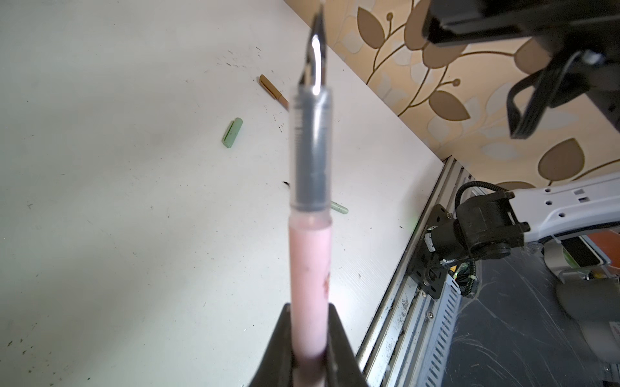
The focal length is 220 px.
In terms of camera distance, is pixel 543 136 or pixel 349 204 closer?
pixel 349 204

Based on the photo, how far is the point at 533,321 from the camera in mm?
457

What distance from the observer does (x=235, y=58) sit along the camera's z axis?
0.450 metres

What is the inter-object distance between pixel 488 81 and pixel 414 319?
52.4cm

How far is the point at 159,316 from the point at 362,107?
54.7cm

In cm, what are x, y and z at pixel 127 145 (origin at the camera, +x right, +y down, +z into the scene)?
(-24.9, -6.1, 29.4)

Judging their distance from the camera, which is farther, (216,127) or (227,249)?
(216,127)

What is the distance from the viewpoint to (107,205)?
257mm

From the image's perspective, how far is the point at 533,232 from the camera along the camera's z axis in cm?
29.0

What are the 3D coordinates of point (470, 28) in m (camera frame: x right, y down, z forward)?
(0.065, -0.063, 0.088)

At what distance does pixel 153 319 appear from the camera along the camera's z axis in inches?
9.08

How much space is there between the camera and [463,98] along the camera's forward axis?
54.8 cm

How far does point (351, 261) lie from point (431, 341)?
0.171 metres

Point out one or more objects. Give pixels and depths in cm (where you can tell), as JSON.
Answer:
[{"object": "pale pink pen", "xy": [310, 255]}, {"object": "pale green cap", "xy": [231, 133], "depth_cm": 35.8}]

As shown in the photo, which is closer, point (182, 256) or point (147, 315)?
point (147, 315)

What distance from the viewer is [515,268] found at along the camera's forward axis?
1.675 ft

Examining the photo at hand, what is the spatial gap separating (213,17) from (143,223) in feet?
1.486

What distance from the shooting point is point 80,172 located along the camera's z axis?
0.261 m
